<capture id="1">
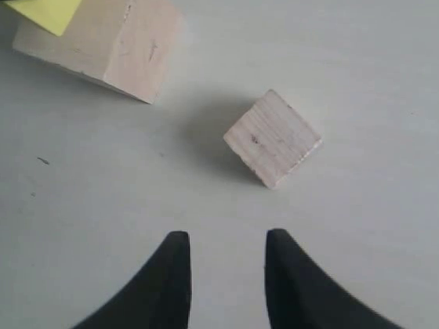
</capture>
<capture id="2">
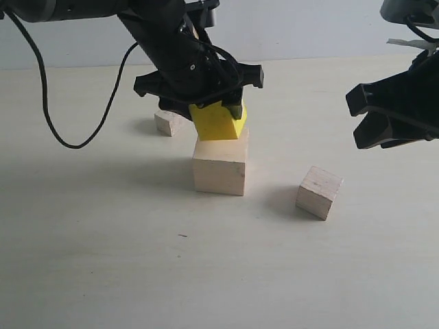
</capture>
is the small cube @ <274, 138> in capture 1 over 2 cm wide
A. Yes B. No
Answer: A. Yes
